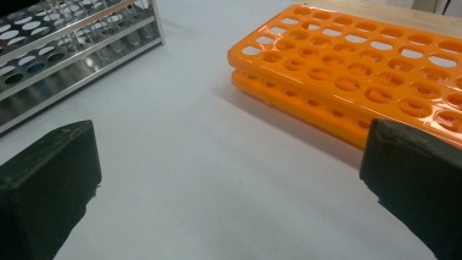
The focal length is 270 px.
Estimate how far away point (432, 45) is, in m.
0.219
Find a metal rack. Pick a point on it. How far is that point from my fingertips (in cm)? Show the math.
Where the fingertips would meet: at (231, 146), depth ≈ 11.2 cm
Metal rack: at (14, 67), depth ≈ 27.9 cm
Forward = object depth - fingertip depth = 27.9 - 11.2 = 16.7 cm
Right of the fingertips ≈ -21.8 cm
Down from the fingertips ≈ -7.3 cm
Straight-line distance = sqrt(forward^2 + right^2 + down^2) = sqrt(16.7^2 + (-21.8)^2 + (-7.3)^2) = 28.4 cm
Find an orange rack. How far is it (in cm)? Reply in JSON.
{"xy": [346, 70], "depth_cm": 21.0}
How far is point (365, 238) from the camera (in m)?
0.169
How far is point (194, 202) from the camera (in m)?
0.200
